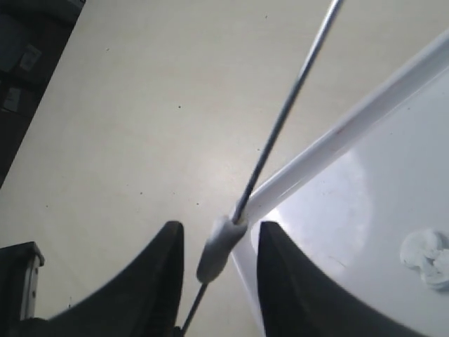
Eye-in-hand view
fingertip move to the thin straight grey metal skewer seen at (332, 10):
Right 4 in; up 3 in; forward 8 in
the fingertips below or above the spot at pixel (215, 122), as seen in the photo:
Below
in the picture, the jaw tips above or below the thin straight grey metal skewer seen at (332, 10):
Below
